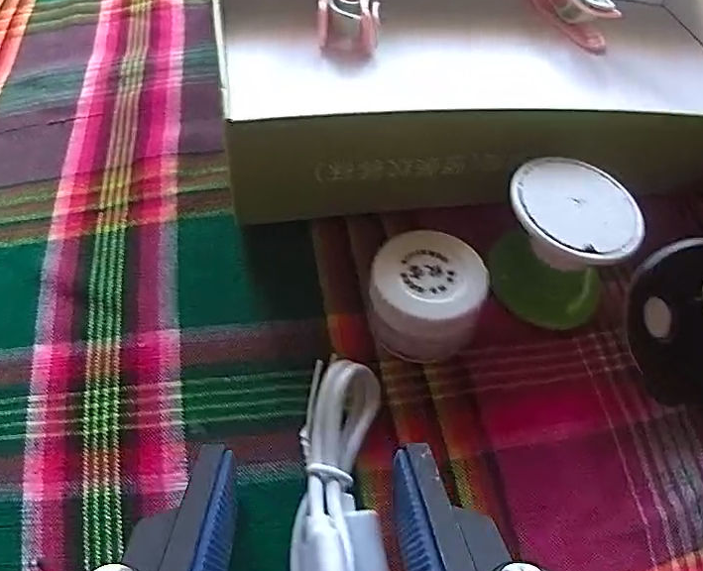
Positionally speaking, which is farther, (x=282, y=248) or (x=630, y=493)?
(x=282, y=248)

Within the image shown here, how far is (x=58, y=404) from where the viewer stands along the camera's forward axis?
132 mm

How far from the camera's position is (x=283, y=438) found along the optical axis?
13.1cm

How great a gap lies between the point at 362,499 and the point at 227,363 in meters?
0.045

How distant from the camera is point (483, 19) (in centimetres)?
24.6

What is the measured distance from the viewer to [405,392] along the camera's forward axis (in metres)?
0.140

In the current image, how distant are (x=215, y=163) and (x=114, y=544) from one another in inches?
4.52

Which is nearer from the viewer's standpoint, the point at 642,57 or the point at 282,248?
the point at 282,248

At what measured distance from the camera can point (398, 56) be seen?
221 mm

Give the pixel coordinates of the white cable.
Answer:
(335, 507)

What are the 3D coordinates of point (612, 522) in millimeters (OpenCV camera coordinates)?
(60, 53, 123)

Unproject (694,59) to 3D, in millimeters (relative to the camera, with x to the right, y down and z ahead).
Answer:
(168, -110, 249)

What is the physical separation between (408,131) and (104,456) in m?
0.105

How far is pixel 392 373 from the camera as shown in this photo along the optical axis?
0.468 ft

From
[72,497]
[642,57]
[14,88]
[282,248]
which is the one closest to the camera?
[72,497]

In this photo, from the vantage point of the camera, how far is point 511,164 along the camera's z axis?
0.162 metres

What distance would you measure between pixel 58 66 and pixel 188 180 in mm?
97

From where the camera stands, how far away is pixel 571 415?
0.139m
